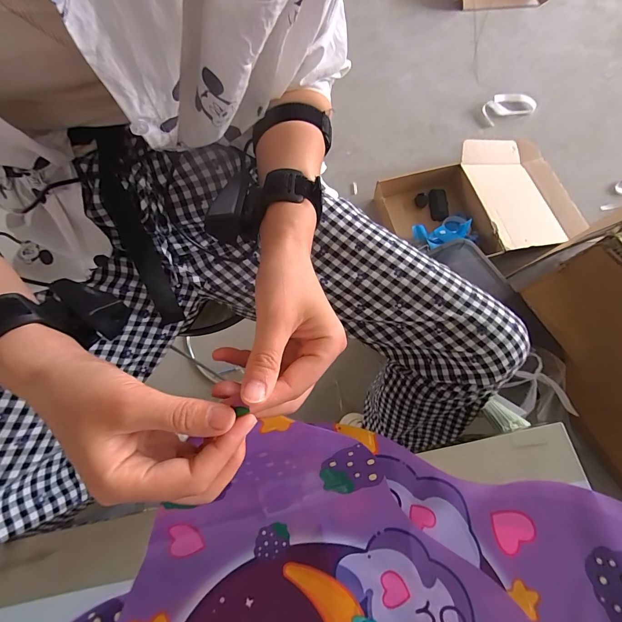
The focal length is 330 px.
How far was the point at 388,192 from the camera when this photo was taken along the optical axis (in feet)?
3.471

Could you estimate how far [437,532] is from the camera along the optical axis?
1.199ft

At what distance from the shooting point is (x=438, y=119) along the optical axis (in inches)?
45.33

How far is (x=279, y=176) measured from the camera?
0.889 ft

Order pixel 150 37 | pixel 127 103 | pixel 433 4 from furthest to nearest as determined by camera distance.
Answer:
pixel 433 4 > pixel 127 103 > pixel 150 37

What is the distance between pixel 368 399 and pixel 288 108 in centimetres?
55.8

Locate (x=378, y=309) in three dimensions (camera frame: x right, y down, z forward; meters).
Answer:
(0.080, -0.002, 0.394)

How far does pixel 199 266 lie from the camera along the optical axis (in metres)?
0.405

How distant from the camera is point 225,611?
0.351 meters

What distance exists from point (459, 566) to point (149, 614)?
33.5 centimetres

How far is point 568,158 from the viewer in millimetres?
1078

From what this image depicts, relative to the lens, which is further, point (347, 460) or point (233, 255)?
point (233, 255)

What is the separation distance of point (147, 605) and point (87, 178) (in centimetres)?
45.1

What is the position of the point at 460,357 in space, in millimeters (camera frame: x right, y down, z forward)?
(176, 55, 391)

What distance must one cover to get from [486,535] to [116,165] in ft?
1.797

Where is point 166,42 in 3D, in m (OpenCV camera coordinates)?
(-0.082, -0.152, 0.188)

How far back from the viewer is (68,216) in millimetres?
343

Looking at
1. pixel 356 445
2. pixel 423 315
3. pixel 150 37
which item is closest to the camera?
pixel 150 37

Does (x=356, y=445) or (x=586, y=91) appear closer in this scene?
(x=356, y=445)

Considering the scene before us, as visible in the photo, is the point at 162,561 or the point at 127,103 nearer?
the point at 127,103

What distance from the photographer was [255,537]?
0.368m

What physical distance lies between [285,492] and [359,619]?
0.479ft

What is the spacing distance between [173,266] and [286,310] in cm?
23.9
